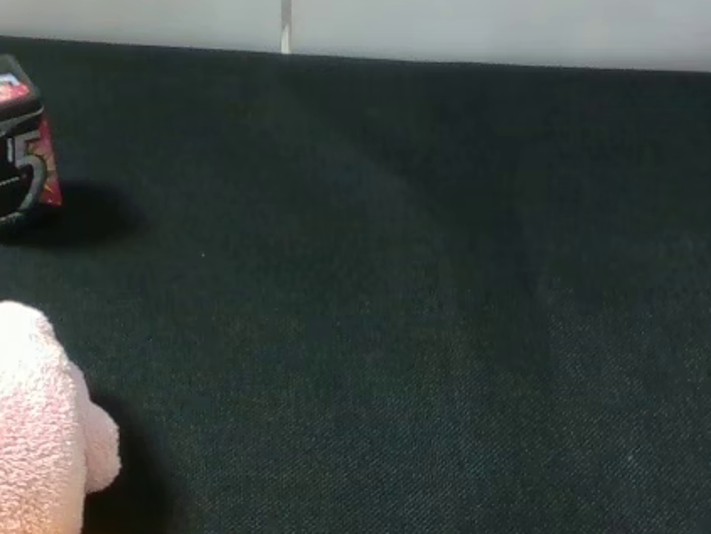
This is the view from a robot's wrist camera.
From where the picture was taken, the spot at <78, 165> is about 22.5 inches away.
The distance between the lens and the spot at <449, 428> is 18.2 inches.
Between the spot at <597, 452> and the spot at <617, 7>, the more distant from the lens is the spot at <617, 7>.
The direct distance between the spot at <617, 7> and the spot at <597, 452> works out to 13.1 inches.
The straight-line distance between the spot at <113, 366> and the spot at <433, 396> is 5.9 inches.
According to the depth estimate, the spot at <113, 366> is 18.6 inches from the camera.
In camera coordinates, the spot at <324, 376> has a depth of 18.8 inches.
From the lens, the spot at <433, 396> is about 18.7 inches away.
